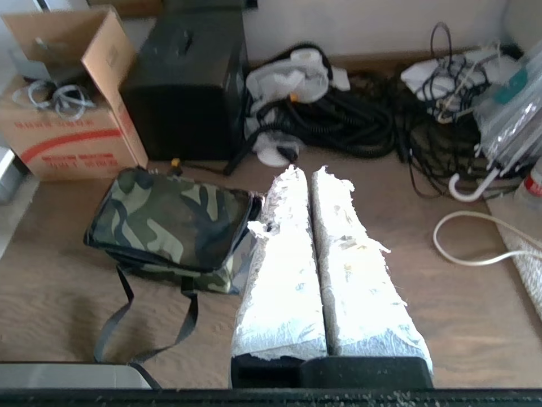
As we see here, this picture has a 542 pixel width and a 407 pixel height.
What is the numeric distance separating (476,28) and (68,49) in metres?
1.22

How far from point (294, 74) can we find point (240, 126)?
212 millimetres

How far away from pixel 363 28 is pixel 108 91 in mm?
788

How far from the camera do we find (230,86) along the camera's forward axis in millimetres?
912

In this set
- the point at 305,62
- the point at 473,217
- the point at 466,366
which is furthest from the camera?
the point at 305,62

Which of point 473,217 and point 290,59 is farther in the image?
point 290,59

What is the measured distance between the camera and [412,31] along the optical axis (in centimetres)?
115.2

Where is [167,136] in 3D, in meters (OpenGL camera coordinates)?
(-0.278, 0.178, -0.980)

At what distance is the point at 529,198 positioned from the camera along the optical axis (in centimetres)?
84.2

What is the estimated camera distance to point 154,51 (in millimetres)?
958

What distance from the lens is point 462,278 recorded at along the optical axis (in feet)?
2.54

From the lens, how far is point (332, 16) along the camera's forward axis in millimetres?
1120

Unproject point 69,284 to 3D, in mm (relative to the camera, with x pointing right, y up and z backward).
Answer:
(-466, -187, -843)

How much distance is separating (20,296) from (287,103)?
2.740 feet

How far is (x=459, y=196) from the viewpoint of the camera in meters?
0.89

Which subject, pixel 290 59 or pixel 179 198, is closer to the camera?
pixel 179 198

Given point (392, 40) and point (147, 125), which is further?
point (392, 40)

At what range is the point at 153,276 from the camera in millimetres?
756

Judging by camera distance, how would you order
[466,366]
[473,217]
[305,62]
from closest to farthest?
[466,366], [473,217], [305,62]

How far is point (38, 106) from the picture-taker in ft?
2.81

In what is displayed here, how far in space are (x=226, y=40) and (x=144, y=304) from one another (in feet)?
2.27

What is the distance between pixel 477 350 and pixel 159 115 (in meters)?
0.87

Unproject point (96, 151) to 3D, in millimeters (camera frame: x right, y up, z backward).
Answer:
(-451, 135, -948)
